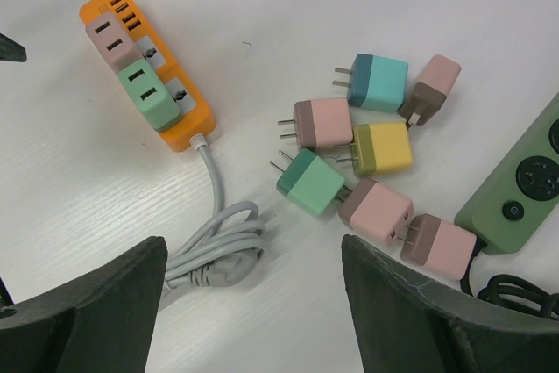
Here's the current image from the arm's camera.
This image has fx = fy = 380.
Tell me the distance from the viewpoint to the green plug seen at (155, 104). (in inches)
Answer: It's about 10.9 inches away.
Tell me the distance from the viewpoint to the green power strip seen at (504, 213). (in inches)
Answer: It's about 11.7 inches away.
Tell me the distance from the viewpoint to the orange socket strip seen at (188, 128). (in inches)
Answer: It's about 12.6 inches away.
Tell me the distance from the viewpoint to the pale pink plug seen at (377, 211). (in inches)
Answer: It's about 11.7 inches away.
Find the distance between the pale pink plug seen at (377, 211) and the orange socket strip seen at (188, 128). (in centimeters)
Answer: The distance is about 16.8 centimeters.
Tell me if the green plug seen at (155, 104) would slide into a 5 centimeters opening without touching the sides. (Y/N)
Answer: Y.
